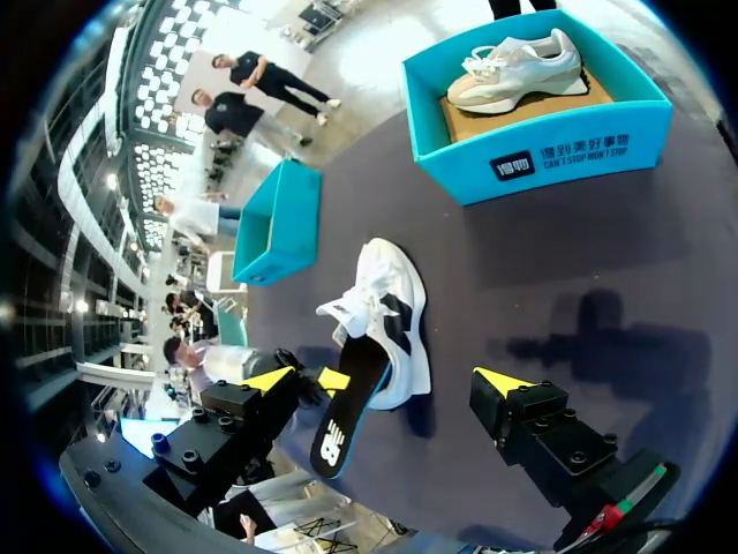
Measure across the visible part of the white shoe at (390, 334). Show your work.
Actual size ≈ 21.5 cm
Edge pixels: (357, 275), (422, 392)
Size in the image = sqrt((422 - 357)^2 + (392 - 275)^2) = 134 px
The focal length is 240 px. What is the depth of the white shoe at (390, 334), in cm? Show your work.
Depth = focal length * actual size / size in the image = 240 * 21.5 / 134 = 38.5 cm
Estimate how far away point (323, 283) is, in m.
0.593
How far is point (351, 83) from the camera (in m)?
2.309
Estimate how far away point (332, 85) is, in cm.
263.1
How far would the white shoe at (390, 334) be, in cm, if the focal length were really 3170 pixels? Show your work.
Depth = focal length * actual size / size in the image = 3170 * 21.5 / 134 = 508.6 cm
